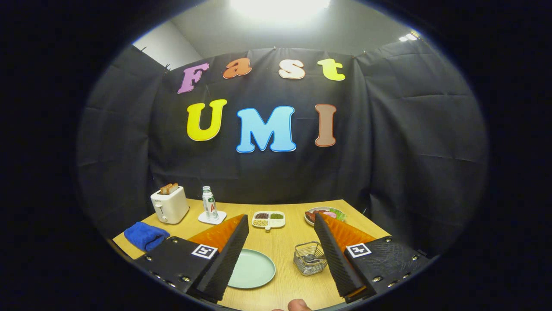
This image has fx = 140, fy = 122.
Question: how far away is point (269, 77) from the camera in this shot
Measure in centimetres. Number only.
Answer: 81.4

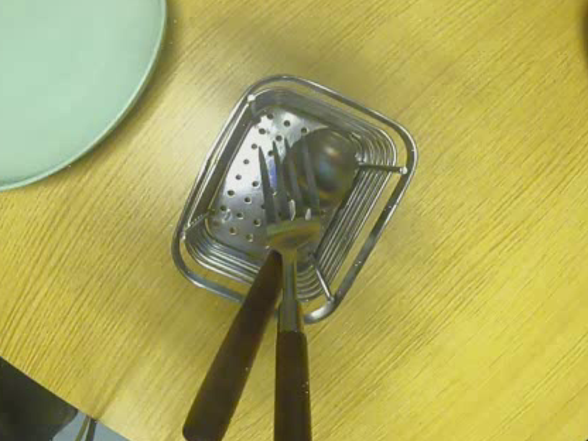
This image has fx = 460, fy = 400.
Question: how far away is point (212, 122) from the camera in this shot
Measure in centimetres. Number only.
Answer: 28.6

